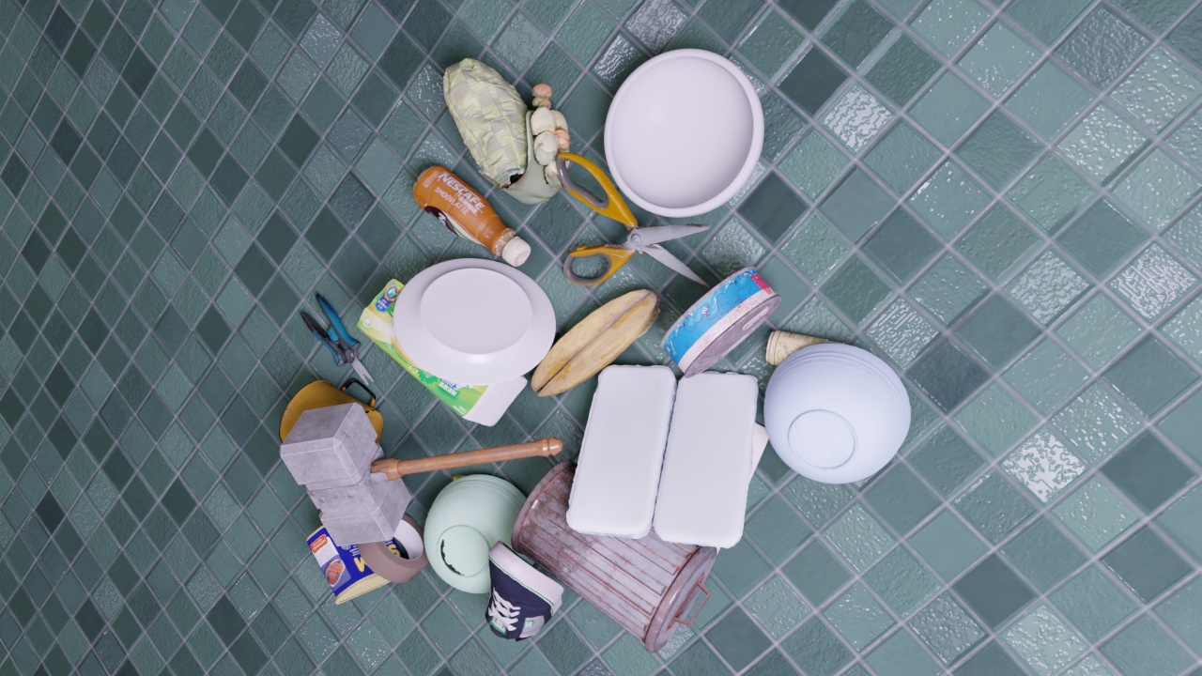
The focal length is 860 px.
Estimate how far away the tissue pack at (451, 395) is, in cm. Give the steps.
Edges: (370, 302), (508, 408)
Real size: about 21.3 cm
Size in the image = sqrt((508 - 370)^2 + (408 - 302)^2) = 174 px
Distance from the camera = focal length * real size / size in the image = 860 * 21.3 / 174 = 105.3 cm
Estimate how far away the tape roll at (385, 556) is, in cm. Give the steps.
Edges: (366, 564), (421, 528)
Real size: about 8.6 cm
Size in the image = sqrt((421 - 366)^2 + (564 - 528)^2) = 66 px
Distance from the camera = focal length * real size / size in the image = 860 * 8.6 / 66 = 112.1 cm
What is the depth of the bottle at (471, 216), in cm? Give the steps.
Edges: (418, 176), (527, 259)
Real size: about 16.8 cm
Size in the image = sqrt((527 - 418)^2 + (259 - 176)^2) = 137 px
Distance from the camera = focal length * real size / size in the image = 860 * 16.8 / 137 = 105.5 cm
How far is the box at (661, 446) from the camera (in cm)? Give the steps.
Edges: (577, 459), (758, 459)
Real size: about 19.5 cm
Size in the image = 758 - 577 = 181 px
Distance from the camera = focal length * real size / size in the image = 860 * 19.5 / 181 = 92.7 cm
